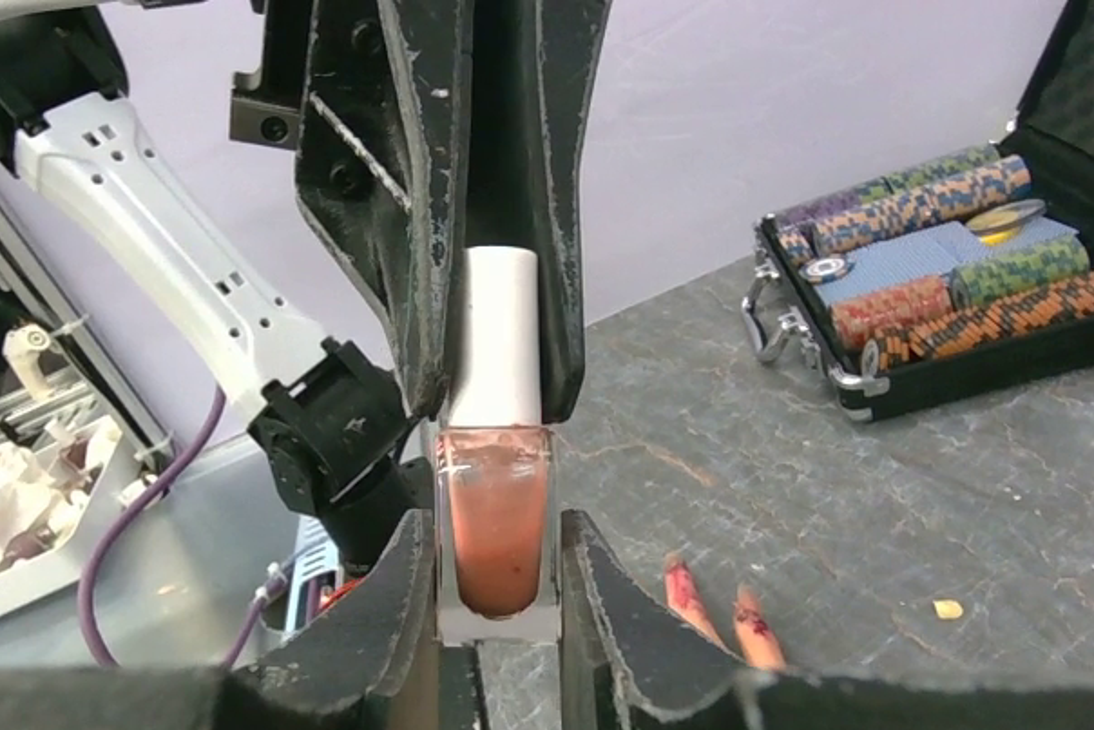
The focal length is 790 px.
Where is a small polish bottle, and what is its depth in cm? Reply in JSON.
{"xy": [493, 453], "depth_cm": 12.3}
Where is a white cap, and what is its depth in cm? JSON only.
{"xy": [493, 397], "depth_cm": 12.8}
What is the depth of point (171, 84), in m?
0.660
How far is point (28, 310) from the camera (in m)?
0.712
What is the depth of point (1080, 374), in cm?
44.5
